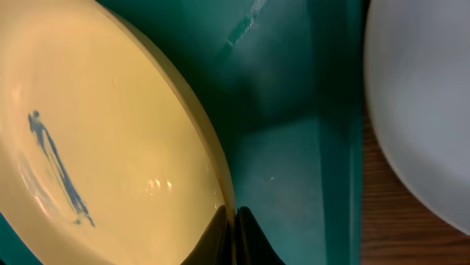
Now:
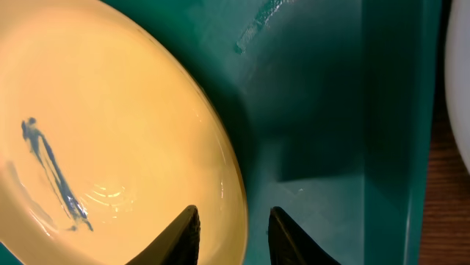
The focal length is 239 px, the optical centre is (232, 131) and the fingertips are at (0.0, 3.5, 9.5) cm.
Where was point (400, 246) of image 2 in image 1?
[349, 221]
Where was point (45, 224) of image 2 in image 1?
[52, 215]
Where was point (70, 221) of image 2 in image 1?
[74, 214]
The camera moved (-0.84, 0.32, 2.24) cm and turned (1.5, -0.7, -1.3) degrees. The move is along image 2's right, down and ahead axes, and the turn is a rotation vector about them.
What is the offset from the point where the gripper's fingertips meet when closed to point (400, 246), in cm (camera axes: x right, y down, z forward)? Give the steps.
Match in image 1: (349, 221)
Lens distortion: small
With the camera's turn undone = (349, 221) rotated by (-1.5, 0.7, 1.3) degrees = (352, 232)
Parallax in x = 352 - 400 = -48 px
Pixels from centre = 352 - 232 = 120 px
Depth = (focal length × move right - pixels from centre × move ahead) / parallax = (239 × (-0.84) - 120 × 2.24) / (-48) = (-200.76 - 268.8) / (-48) = -469.56 / (-48) = 9.8 cm
Right of the camera = (x - centre x) × depth / focal length = (400 - 232) × 9.8 / 239 = 6.9 cm
Down from the camera = (y - centre y) × depth / focal length = (246 - 131) × 9.8 / 239 = 4.7 cm
Offset = (right, down, depth) - fingertips = (6.9, 4.7, 9.8) - (0.0, 3.5, 9.5) = (6.9, 1.2, 0.3) cm
Between the fingers? no
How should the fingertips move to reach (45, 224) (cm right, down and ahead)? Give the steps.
Match in image 1: (52, 215)
Lens distortion: small
With the camera's turn undone = (52, 215) rotated by (-1.5, 0.7, 1.3) degrees = (53, 217)
Parallax in x = 53 - 45 = 8 px, too small to triangulate
Depth ≈ 17.1 cm
Right of the camera ≈ -13.6 cm
Down from the camera ≈ 6.7 cm
Offset = (right, down, depth) - fingertips = (-13.6, 6.7, 17.1) - (0.0, 3.5, 9.5) = (-13.6, 3.2, 7.6) cm
Between the fingers? no
